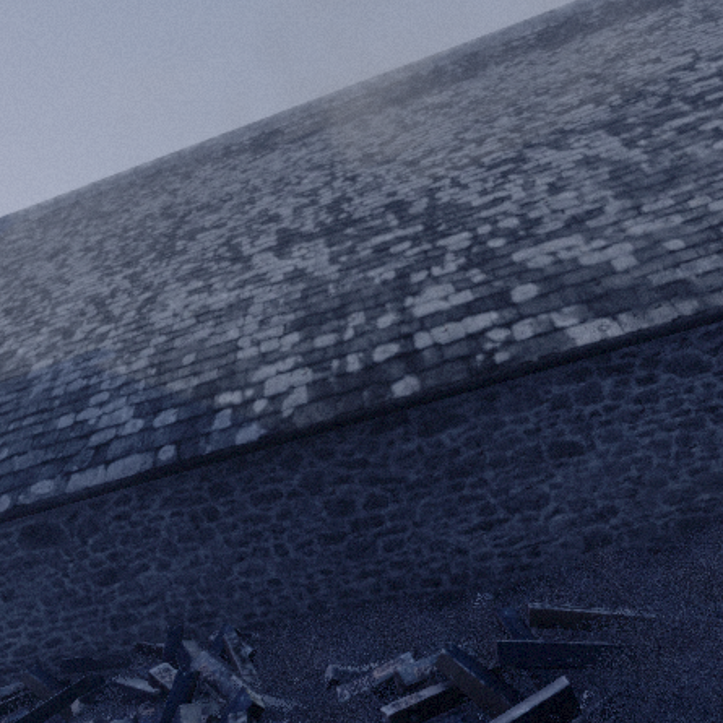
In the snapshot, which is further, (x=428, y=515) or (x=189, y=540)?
(x=189, y=540)

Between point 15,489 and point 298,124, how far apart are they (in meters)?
9.32

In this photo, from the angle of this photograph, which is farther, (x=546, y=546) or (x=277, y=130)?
(x=277, y=130)

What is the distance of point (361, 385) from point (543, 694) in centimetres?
362

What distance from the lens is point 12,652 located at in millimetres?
7557

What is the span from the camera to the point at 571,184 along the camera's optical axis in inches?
300

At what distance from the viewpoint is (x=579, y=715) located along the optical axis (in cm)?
404

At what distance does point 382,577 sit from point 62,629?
4.62 metres

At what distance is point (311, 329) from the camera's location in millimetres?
7349

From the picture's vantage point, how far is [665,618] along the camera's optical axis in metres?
4.81

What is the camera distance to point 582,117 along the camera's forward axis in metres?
8.73

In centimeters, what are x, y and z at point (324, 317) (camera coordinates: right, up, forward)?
(-52, 62, 741)

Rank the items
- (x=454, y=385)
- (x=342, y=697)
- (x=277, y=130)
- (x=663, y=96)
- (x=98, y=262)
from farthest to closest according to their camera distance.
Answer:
1. (x=277, y=130)
2. (x=98, y=262)
3. (x=663, y=96)
4. (x=454, y=385)
5. (x=342, y=697)

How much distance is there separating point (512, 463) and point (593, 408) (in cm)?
114

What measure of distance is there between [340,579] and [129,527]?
9.55ft

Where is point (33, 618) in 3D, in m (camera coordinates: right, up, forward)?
(-4.59, -3.60, 7.43)

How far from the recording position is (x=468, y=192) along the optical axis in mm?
8299

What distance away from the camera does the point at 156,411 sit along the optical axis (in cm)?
732

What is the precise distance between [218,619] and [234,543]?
1131mm

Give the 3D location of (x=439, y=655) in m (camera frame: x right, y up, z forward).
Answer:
(0.72, -2.70, 4.73)

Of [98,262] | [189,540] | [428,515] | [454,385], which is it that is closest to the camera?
[454,385]

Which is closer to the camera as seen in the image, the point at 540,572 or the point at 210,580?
the point at 540,572

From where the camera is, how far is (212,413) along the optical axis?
22.8 feet
